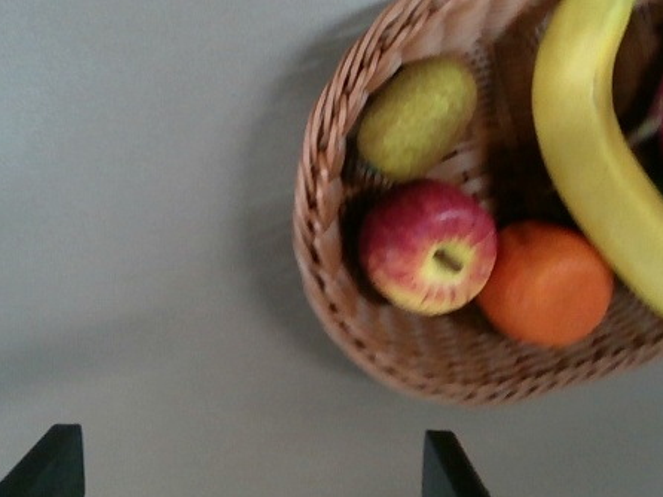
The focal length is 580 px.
Operator: A sideways reach starts at the banana at (607, 192) and ends at the apple at (428, 237). Which image direction is that, right or left?
Robot: Left.
Operator: In pixel coordinates, is x of the apple at (428, 237) minus x of the banana at (607, 192) negative or positive?
Robot: Negative.
